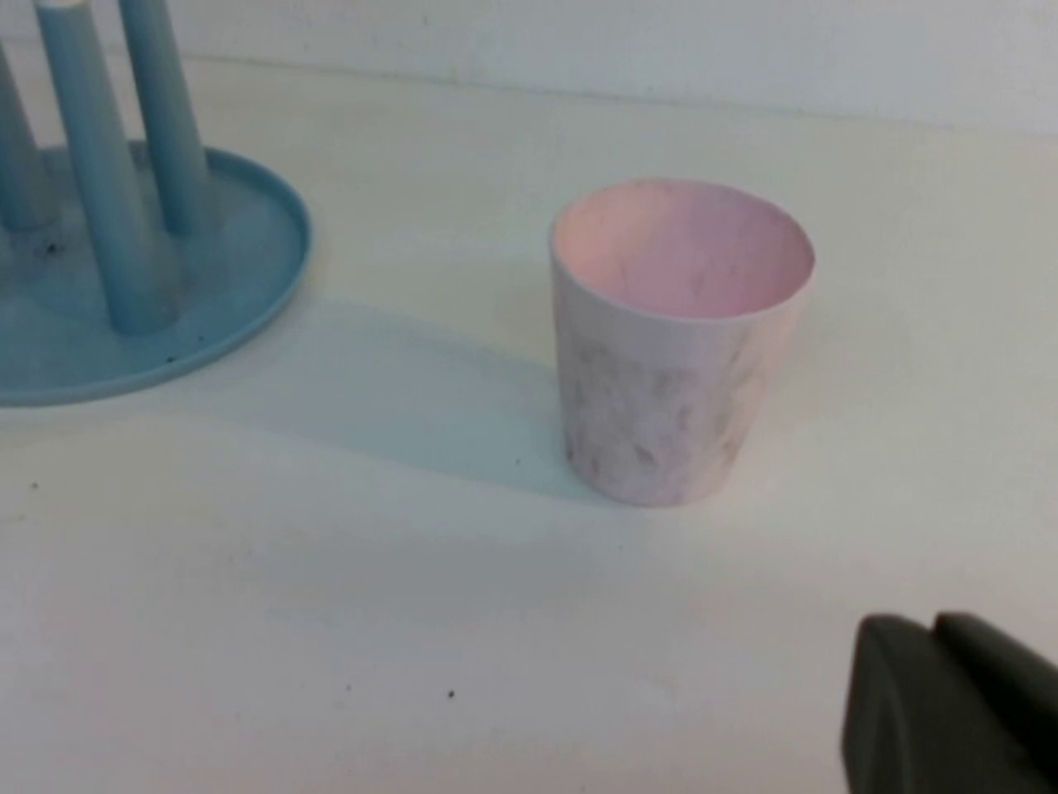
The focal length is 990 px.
the pink cup, width Answer: 7.0 cm.
please estimate depth for the white table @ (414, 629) Answer: 30.1 cm.
Check the length of the pink cup. Answer: 10.7 cm.
The pink cup @ (678, 338) from the white table, distance? Answer: 11.8 cm.
